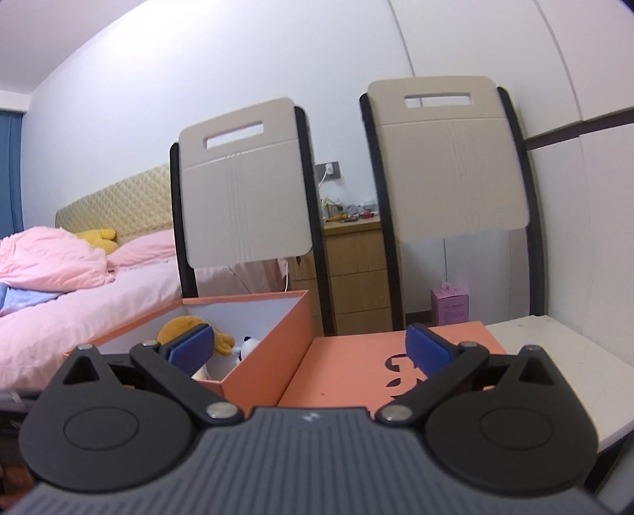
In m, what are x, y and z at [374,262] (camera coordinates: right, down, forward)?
(0.230, 0.027, 1.016)

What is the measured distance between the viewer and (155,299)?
1.849 feet

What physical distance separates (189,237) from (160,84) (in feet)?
4.967

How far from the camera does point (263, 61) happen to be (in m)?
1.371

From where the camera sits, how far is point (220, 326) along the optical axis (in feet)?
1.971

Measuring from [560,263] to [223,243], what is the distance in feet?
2.285

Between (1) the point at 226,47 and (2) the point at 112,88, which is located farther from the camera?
(2) the point at 112,88

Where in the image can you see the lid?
(357, 369)

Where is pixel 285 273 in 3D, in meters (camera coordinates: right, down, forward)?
(-0.102, 0.078, 1.275)

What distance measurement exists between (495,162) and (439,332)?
0.347m

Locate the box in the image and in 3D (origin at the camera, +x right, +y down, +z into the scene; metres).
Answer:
[262, 345], at (-0.052, 0.102, 0.320)

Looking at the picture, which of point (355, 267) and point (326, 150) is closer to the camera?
point (355, 267)

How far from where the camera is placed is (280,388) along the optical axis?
344mm

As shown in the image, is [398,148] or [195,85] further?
[195,85]

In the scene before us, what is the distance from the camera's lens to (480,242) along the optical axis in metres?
0.914

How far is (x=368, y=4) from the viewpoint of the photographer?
47.56 inches

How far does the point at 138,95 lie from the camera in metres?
1.521

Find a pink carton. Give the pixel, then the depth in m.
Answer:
(450, 305), 1.092 m

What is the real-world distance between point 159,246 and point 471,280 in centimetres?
124.9

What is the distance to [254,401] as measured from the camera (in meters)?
0.277
